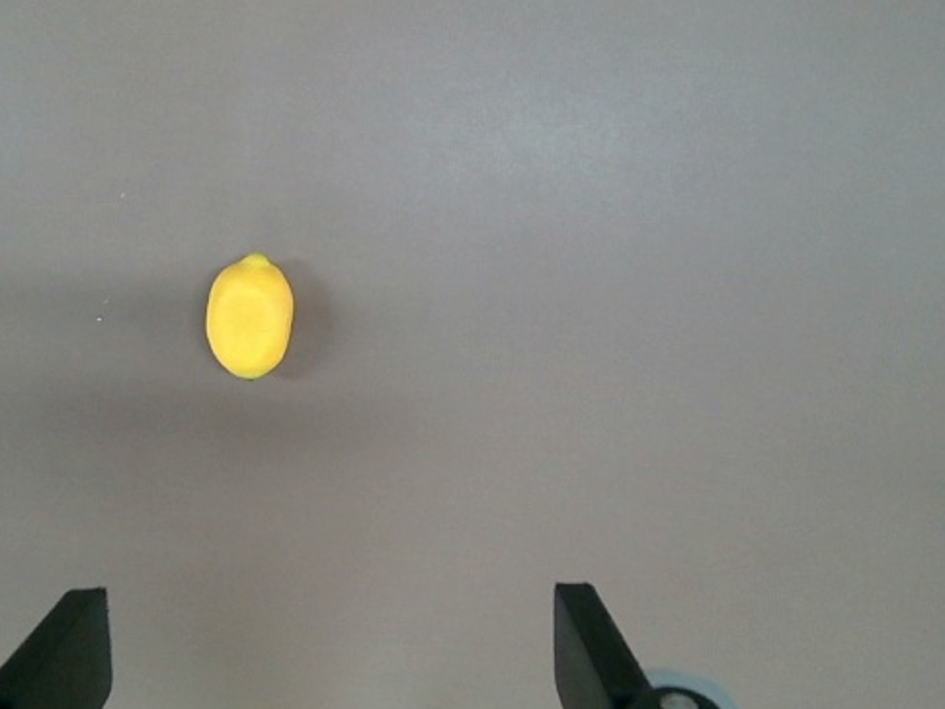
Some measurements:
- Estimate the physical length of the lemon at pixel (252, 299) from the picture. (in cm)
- I make the lemon at pixel (252, 299) about 8.9 centimeters.
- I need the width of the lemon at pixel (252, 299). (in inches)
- Close to 2.4 inches.
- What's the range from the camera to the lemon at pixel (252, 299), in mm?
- 533 millimeters.
